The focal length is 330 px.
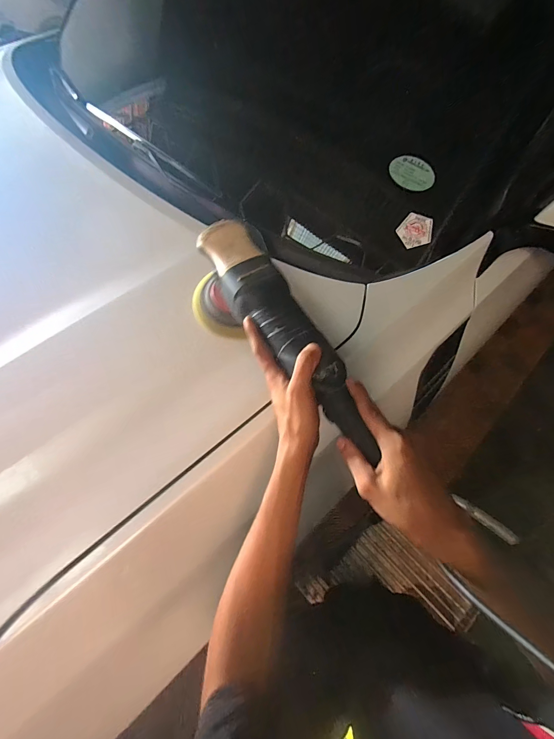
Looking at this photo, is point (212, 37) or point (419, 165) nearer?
point (419, 165)

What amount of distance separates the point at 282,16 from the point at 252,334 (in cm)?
155.0

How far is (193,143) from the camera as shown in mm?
1496

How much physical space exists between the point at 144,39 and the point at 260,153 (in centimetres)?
61.0

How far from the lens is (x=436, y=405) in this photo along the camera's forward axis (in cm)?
178.3

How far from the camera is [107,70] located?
1.27m

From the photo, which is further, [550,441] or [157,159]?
[550,441]

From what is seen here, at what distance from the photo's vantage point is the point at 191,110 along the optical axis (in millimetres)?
1513

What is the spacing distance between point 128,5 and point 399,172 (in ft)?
4.76

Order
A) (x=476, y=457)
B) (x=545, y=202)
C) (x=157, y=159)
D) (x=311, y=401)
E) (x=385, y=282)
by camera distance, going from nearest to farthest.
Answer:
(x=311, y=401), (x=385, y=282), (x=545, y=202), (x=157, y=159), (x=476, y=457)

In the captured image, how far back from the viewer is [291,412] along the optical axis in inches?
14.49

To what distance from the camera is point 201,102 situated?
151.2cm

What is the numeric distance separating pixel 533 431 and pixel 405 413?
4.208 ft

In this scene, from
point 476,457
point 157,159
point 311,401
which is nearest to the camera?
point 311,401

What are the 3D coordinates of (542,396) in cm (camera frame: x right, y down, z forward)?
(146.0, 14.8, 180.8)

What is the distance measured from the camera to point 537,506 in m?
1.51

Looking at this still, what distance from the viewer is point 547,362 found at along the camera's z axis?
68.36 inches

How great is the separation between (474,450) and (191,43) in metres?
2.32

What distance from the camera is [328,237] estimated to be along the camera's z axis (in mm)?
1662

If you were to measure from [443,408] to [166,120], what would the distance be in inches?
76.20

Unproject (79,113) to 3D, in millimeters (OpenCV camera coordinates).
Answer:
(-547, -708, 910)

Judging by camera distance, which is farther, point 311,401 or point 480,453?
point 480,453

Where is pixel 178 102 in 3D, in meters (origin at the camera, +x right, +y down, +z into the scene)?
(-0.455, -1.232, 1.514)
